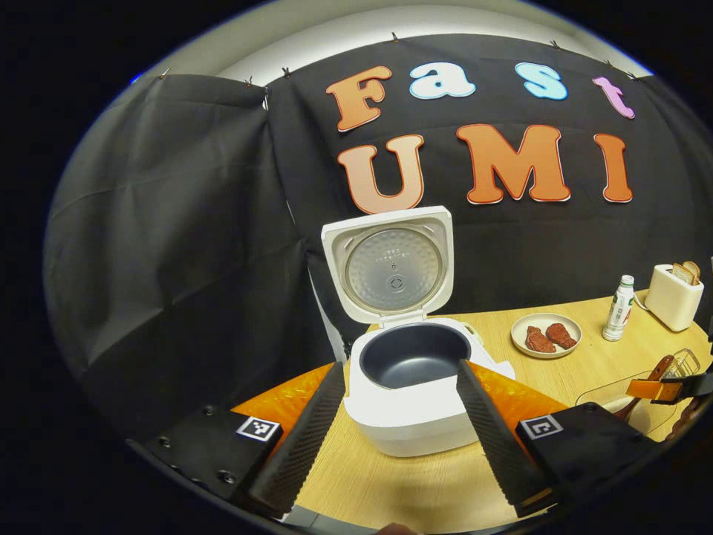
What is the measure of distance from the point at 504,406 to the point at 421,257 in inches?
14.95

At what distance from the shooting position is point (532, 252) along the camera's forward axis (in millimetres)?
594

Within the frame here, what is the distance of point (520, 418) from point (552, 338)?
0.574m

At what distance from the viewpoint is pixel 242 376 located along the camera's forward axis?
2.159ft

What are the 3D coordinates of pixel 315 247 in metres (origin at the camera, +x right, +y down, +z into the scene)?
(-0.186, -0.099, 1.046)

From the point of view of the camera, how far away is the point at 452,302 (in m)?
0.788

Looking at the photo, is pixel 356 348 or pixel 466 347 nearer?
pixel 466 347

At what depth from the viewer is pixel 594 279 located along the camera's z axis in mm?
488

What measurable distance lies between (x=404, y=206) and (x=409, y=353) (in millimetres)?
545

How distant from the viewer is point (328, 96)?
29.88 inches

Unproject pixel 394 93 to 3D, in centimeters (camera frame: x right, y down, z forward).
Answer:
(9.7, -71.3, 63.2)

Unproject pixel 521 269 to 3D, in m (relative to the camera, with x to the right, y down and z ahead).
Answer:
(0.528, 0.005, 0.630)

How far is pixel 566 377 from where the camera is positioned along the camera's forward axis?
30.3 cm

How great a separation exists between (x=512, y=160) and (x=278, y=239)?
2.968ft

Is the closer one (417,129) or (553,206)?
(553,206)

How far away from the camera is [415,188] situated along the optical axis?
737mm

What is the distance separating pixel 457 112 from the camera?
556 millimetres

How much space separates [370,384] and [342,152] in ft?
2.882

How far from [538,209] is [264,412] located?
795mm

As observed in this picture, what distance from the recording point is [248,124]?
77.3cm

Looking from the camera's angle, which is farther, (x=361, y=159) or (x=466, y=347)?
(x=361, y=159)

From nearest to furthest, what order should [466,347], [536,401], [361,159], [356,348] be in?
[536,401] < [466,347] < [356,348] < [361,159]

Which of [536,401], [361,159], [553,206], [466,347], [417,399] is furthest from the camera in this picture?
[361,159]
